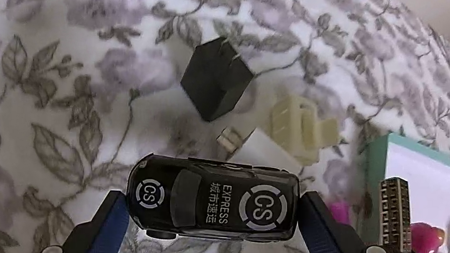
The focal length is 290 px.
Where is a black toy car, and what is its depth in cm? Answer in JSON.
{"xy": [212, 204], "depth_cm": 10.2}
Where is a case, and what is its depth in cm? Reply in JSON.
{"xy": [440, 182], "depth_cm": 26.8}
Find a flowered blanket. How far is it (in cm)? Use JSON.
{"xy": [0, 79], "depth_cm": 19.2}
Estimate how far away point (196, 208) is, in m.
0.103
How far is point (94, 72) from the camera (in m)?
0.217
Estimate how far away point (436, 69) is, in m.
0.352
